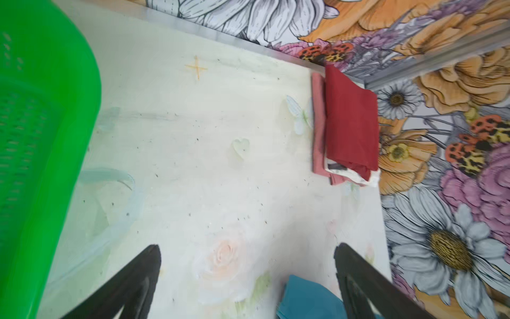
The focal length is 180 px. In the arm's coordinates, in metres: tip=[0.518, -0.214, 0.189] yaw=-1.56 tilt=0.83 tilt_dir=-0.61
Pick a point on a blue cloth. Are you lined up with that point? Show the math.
Blue cloth: at (309, 301)
Going straight down, the gripper lands at: (176, 216)
Offset right in the image ≈ 0.206 m
Offset up in the image ≈ -0.138 m
Image right, in the arm's axes = (cos(yaw), sin(yaw)) = (cos(-1.56), sin(-1.56)) = (0.011, -1.000)
Image up, in the arm's axes = (-sin(yaw), cos(yaw)) = (1.000, 0.011)
Move = offset right × image right + offset up × image up = 0.206 × (0.011, -1.000) + (-0.138) × (1.000, 0.011) = (-0.136, -0.208) m
Goal = tip + move = (0.518, -0.214) + (-0.136, -0.208) = (0.382, -0.422) m
Distance to move = √((-0.136)² + (-0.208)²) = 0.249 m
Lined up (within 0.02 m)? 0.249 ≥ 0.02, so no
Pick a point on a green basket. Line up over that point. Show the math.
Green basket: at (50, 82)
Going straight down, the gripper lands at: (176, 216)
Offset right in the image ≈ -0.125 m
Offset up in the image ≈ 0.124 m
Image right, in the arm's axes = (cos(yaw), sin(yaw)) = (cos(-1.56), sin(-1.56)) = (0.011, -1.000)
Image up, in the arm's axes = (-sin(yaw), cos(yaw)) = (1.000, 0.011)
Move = offset right × image right + offset up × image up = -0.125 × (0.011, -1.000) + 0.124 × (1.000, 0.011) = (0.123, 0.126) m
Goal = tip + move = (0.518, -0.214) + (0.123, 0.126) = (0.641, -0.088) m
Distance to move = √(0.123² + 0.126²) = 0.176 m
Already lined up (within 0.02 m)? 0.176 ≥ 0.02, so no
